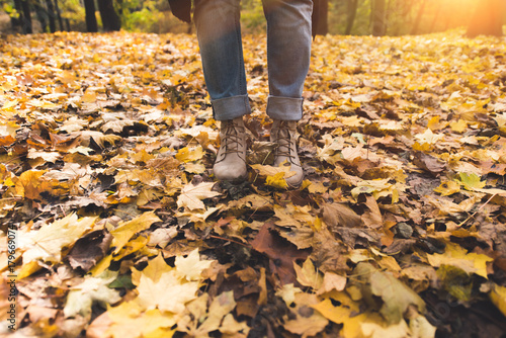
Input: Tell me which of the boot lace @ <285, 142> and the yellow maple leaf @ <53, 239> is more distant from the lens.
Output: The boot lace is farther.
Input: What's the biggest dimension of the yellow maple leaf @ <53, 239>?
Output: Approximately 0.198 m.
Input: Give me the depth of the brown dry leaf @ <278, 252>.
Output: The brown dry leaf @ <278, 252> sits about 0.807 m away.
